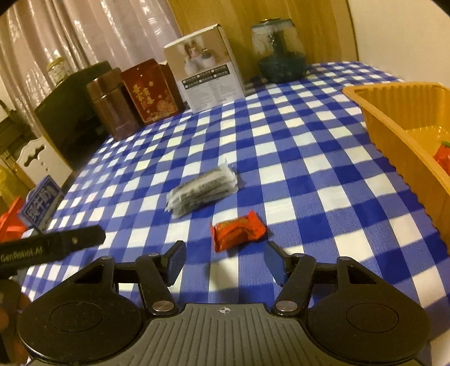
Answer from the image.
Input: Is the red candy too wide for a 9.5 mm grip?
Output: yes
Input: How far should the red candy at (238, 230) move left/right, up/down and forward/back, in the camera's frame, to reach where the packet at (204, 191) is?
Output: 34 mm left, 35 mm up, 56 mm forward
